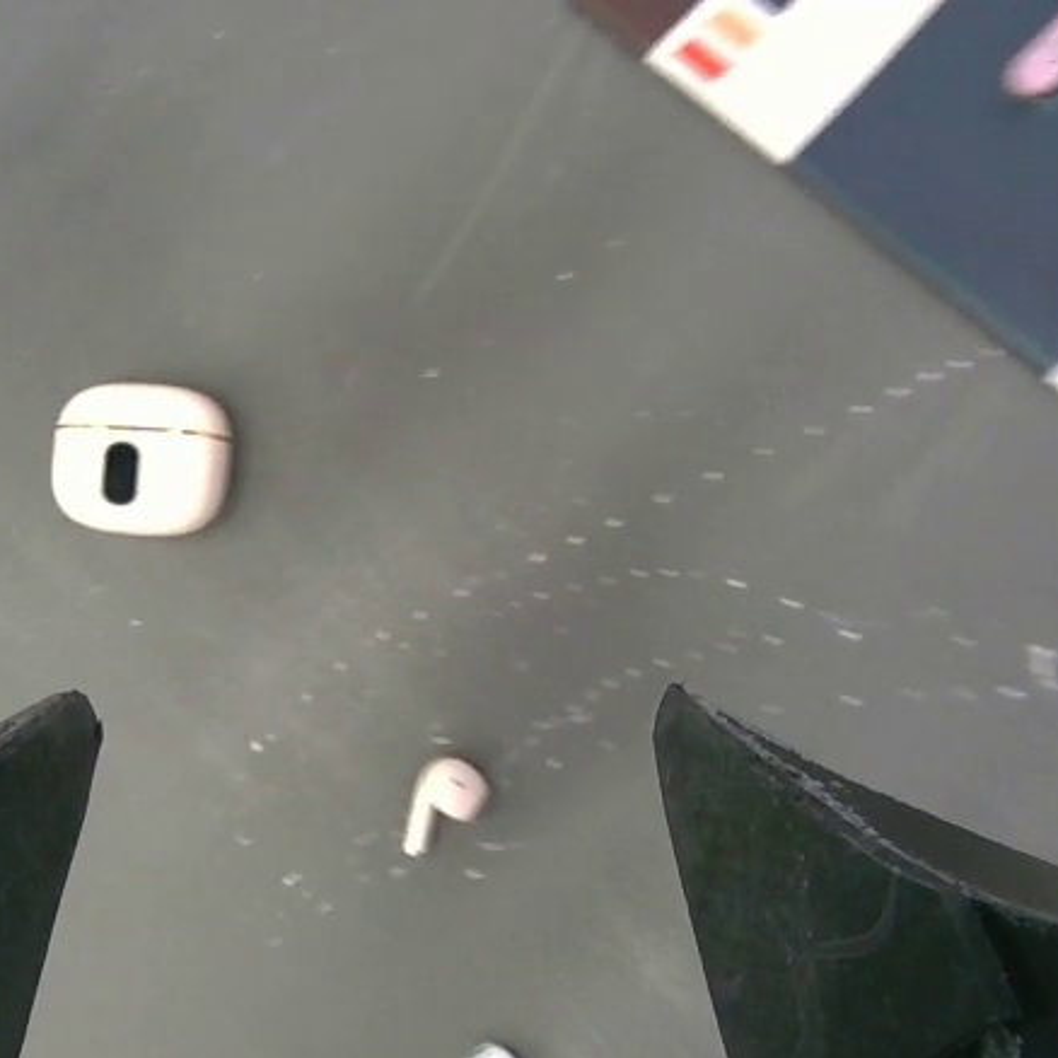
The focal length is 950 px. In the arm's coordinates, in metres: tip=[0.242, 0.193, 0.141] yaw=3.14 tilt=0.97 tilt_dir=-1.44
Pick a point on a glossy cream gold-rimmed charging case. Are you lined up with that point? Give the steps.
Glossy cream gold-rimmed charging case: at (143, 448)
Where the gripper would land if lowered vertically: (462, 692)
Gap right in the image ~ -0.090 m
Gap up in the image ~ 0.071 m
Image right, in the arm's axes = (cos(yaw), sin(yaw)) = (cos(3.14), sin(3.14)) = (-1.000, 0.002)
Image up, in the arm's axes = (-sin(yaw), cos(yaw)) = (-0.002, -1.000)
Move = gap right * image right + gap up * image up = -0.090 * (-1.000, 0.002) + 0.071 * (-0.002, -1.000) = (0.090, -0.071) m
Target = tip + move = (0.242, 0.193) + (0.090, -0.071) = (0.332, 0.122) m
Length of the move = sqrt(0.090**2 + (-0.071)**2) = 0.115 m
Lined up (within 0.02 m)? 0.115 >= 0.02, so no
